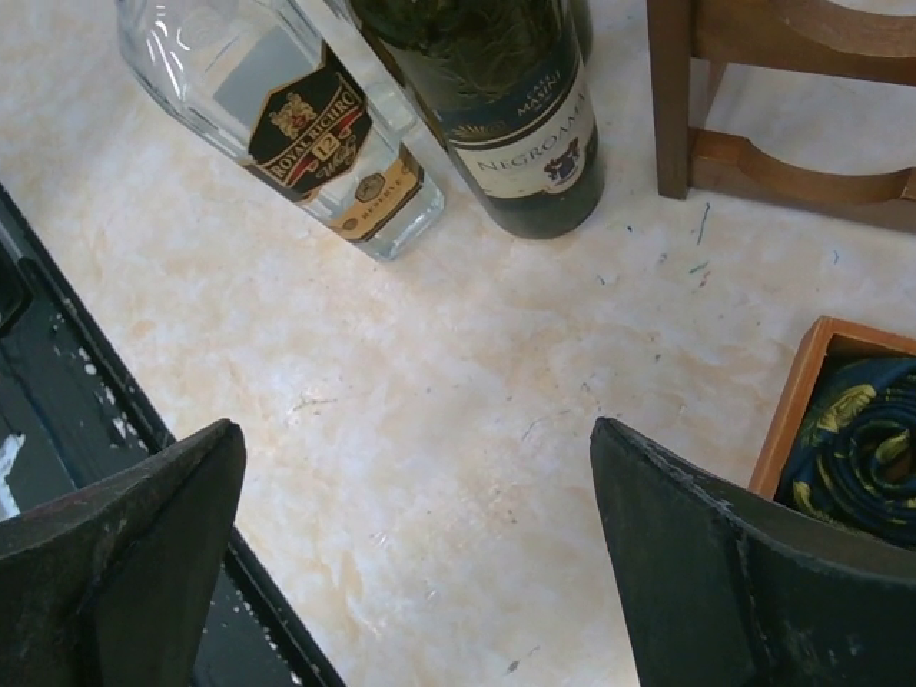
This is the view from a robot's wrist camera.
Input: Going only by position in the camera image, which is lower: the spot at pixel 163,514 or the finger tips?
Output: the spot at pixel 163,514
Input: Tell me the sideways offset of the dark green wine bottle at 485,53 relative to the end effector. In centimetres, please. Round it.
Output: right: 2
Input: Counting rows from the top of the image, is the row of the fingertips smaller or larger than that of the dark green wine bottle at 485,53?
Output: larger
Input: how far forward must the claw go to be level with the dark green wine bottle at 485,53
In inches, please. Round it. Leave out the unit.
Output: 5
